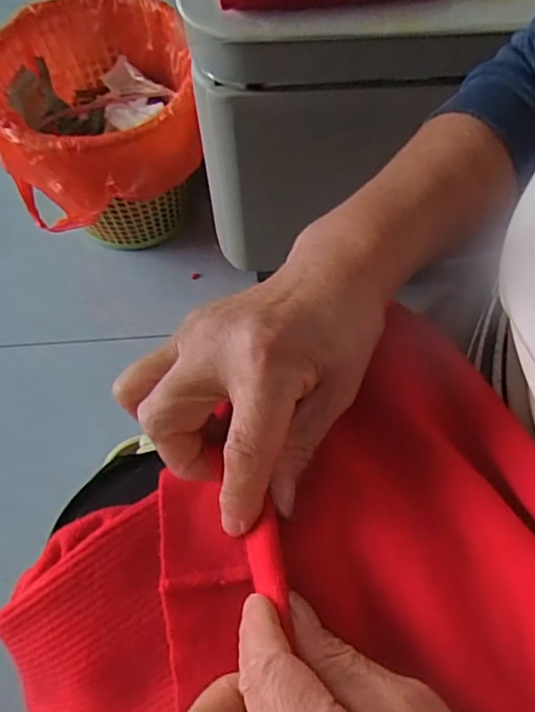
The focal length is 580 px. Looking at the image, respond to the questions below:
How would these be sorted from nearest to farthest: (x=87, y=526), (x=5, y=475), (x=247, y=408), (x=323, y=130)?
(x=247, y=408)
(x=87, y=526)
(x=323, y=130)
(x=5, y=475)

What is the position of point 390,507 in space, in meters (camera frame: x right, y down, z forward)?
(0.054, 0.066, 0.248)

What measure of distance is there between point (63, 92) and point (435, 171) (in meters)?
0.845

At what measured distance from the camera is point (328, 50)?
510mm

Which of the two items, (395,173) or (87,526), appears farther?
(395,173)

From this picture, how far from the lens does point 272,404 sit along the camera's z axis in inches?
8.71

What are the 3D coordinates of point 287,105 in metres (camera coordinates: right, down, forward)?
(0.020, -0.240, 0.565)

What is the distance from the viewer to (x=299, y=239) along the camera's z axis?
11.52 inches

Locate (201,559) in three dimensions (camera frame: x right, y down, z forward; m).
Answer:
(-0.028, 0.088, 0.247)

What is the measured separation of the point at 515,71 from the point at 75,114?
744 millimetres

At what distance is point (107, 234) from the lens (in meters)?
0.919

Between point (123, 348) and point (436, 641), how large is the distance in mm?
697

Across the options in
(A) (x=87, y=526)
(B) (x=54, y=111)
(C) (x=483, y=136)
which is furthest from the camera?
(B) (x=54, y=111)

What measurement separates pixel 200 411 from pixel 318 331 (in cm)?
5.8

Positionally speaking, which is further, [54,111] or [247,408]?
[54,111]

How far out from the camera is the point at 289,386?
0.736 feet

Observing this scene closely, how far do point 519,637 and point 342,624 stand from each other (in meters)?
0.067

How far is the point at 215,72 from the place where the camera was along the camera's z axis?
0.528 m

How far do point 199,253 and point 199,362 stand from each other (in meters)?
0.736

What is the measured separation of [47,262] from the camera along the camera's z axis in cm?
95.6

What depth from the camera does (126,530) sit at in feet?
0.824

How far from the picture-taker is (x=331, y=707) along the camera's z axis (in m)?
0.168
